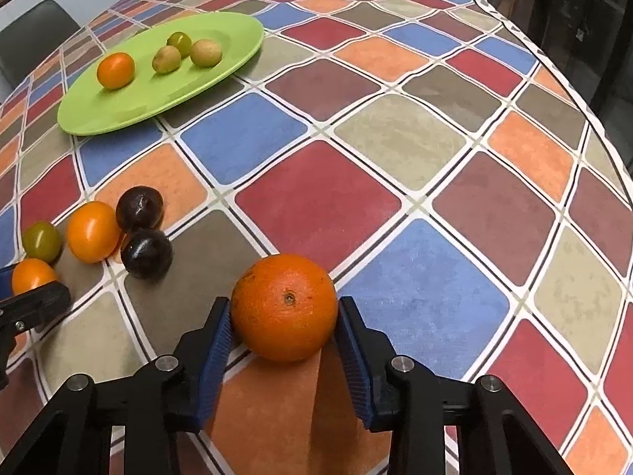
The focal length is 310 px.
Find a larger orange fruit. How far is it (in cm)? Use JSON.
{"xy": [283, 302], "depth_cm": 10.4}
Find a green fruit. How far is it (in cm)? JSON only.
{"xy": [42, 240], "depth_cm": 15.0}
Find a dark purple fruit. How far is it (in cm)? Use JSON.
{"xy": [146, 252], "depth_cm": 13.2}
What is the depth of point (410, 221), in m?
0.148
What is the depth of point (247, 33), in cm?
25.7
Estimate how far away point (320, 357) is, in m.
0.119
